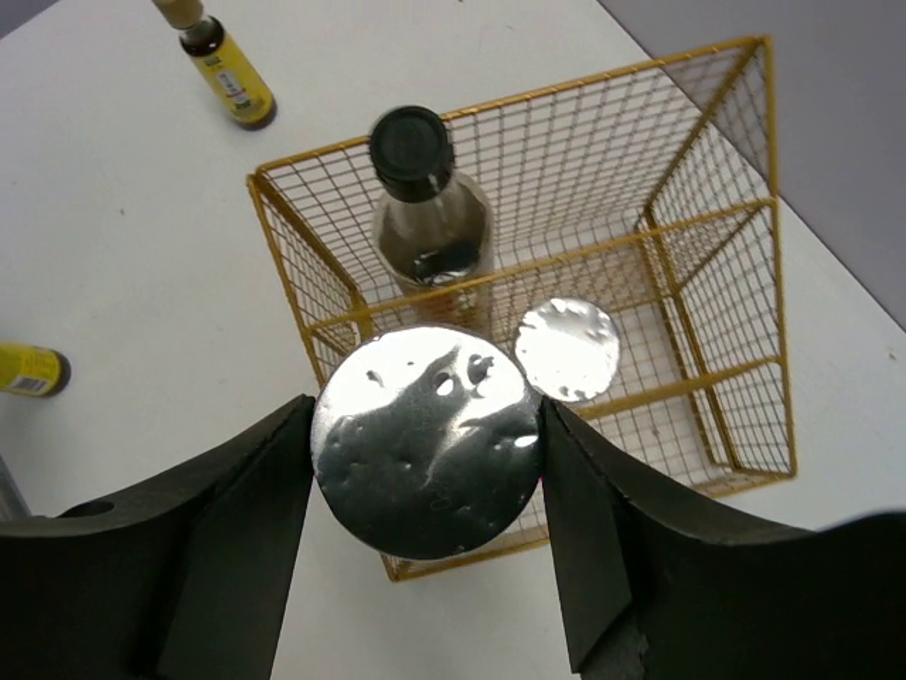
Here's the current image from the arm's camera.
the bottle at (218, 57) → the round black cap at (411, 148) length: 33.2 centimetres
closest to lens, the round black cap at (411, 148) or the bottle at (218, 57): the round black cap
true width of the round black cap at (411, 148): 3.0 centimetres
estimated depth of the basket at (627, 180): 49.6 centimetres
